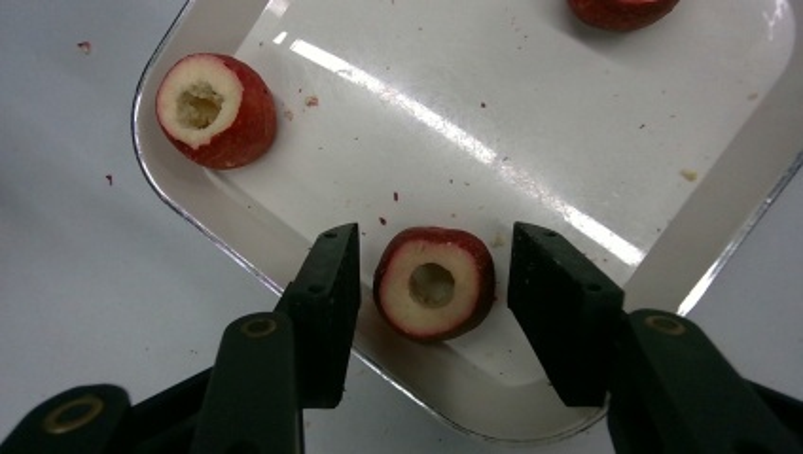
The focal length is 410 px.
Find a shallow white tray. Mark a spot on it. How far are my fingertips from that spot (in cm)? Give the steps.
Where the fingertips would meet: pixel (433, 250), depth: about 11.2 cm
Shallow white tray: pixel (500, 114), depth: about 11.6 cm
Ahead = object depth - fingertip depth = 11.6 - 11.2 = 0.4 cm
Right of the fingertips: about 1.9 cm
Down from the fingertips: about -3.8 cm
Total distance = sqrt(ahead^2 + right^2 + down^2) = sqrt(0.4^2 + 1.9^2 + (-3.8)^2) = 4.3 cm
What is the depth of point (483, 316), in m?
0.10
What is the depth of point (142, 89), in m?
0.12
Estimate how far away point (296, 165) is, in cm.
12.5
